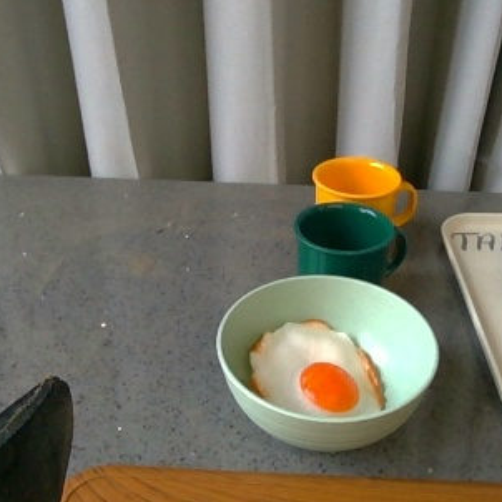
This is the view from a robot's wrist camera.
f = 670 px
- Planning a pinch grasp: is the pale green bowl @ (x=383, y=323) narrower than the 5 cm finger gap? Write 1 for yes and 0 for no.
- 0
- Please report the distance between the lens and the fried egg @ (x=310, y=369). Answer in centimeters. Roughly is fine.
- Approximately 42 cm.
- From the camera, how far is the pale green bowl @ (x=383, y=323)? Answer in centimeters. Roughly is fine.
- Roughly 44 cm from the viewpoint.
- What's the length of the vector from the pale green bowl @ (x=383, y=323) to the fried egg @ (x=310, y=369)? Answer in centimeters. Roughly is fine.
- Around 6 cm.
